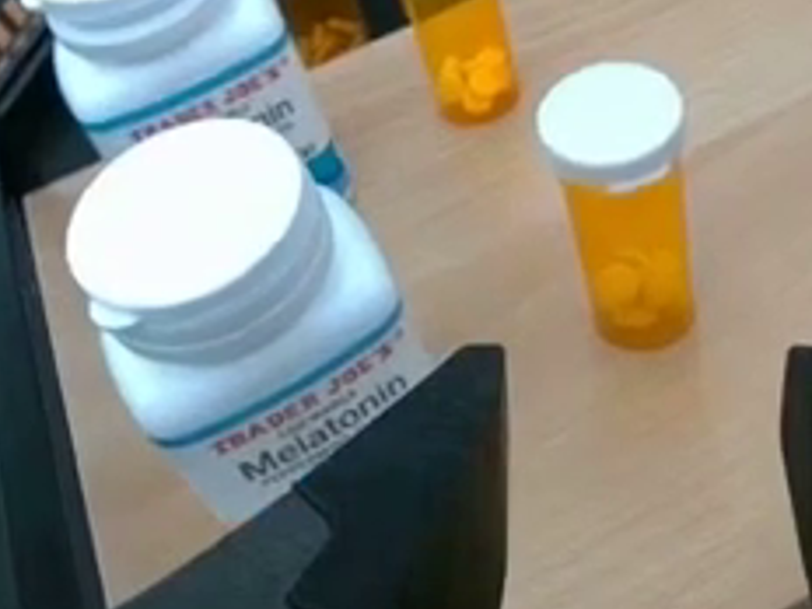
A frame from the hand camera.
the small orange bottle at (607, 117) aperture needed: 2.2 cm
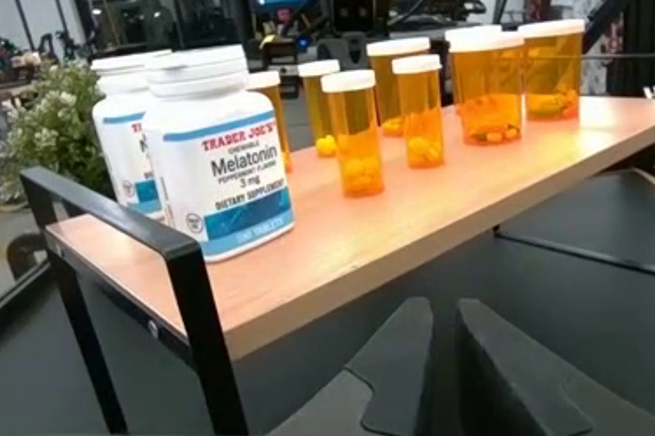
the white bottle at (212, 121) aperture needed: 5.2 cm
